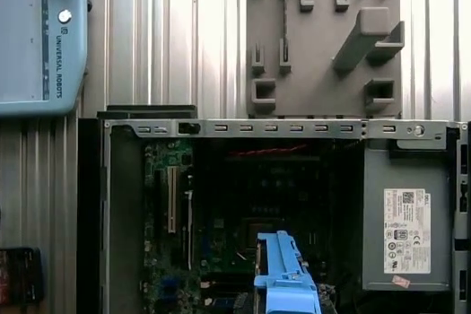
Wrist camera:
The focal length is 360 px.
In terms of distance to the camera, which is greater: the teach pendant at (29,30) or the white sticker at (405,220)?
the teach pendant

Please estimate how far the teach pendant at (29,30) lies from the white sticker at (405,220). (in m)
0.507 metres

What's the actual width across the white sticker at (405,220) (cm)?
4.3 centimetres

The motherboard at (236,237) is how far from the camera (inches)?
18.3 inches

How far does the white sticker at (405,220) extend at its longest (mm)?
77 millimetres

